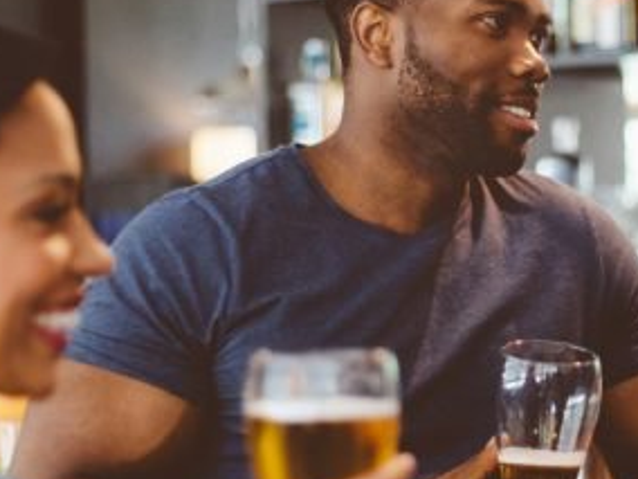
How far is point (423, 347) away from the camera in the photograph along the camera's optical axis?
84.7 inches

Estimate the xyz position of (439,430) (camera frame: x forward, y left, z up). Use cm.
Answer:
(214, -14, -22)

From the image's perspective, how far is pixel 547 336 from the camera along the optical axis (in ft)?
7.30

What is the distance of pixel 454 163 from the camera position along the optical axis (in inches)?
89.5

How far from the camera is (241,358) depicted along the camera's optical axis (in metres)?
2.11

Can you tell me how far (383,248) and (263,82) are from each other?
9.56 ft

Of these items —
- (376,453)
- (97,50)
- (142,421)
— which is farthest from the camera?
(97,50)

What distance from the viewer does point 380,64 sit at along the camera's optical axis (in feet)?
7.77

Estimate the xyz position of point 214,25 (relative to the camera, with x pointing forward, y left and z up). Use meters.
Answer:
(10.40, 0.57, 1.18)

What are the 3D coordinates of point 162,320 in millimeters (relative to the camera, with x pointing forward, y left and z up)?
(2101, 173, -90)

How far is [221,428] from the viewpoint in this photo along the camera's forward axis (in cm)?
212

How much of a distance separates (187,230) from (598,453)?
27.6 inches

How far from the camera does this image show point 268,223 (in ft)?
7.15

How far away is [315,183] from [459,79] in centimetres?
24

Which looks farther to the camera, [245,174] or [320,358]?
[245,174]

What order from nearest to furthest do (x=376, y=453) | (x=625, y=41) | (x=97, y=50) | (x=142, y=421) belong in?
(x=376, y=453), (x=142, y=421), (x=625, y=41), (x=97, y=50)

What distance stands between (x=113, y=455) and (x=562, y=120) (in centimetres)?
273

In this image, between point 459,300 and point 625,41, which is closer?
point 459,300

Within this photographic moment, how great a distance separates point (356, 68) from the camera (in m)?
2.40

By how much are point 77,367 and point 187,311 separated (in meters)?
0.14

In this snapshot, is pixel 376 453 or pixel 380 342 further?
pixel 380 342

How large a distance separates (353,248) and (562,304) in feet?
0.89

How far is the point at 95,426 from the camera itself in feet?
6.76
